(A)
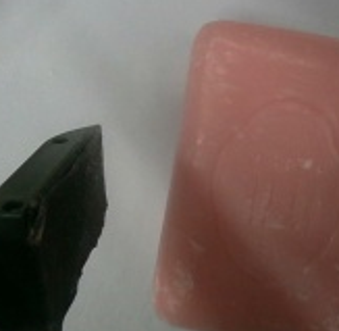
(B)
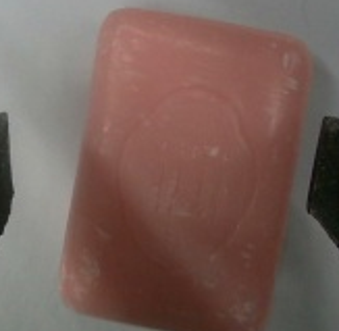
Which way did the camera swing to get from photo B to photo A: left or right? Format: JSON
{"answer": "left"}
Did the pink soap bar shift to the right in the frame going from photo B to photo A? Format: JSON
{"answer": "yes"}
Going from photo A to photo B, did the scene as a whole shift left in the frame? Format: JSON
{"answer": "yes"}
